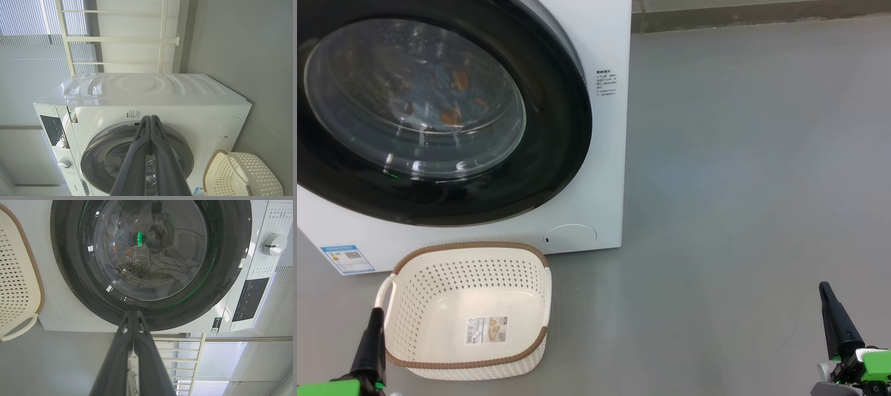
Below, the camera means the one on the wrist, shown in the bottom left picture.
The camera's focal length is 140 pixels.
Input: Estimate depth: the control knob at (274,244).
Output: 28.6 centimeters.
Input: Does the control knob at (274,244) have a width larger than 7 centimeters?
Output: no
